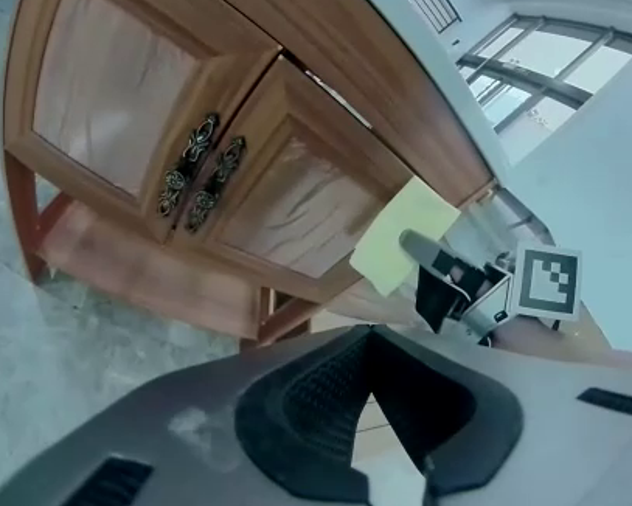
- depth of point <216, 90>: 16.3 centimeters.
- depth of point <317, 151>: 21.5 centimeters.
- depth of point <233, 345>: 67.1 centimeters.
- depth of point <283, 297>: 60.7 centimeters.
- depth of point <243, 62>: 14.7 centimeters.
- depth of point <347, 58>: 14.5 centimeters.
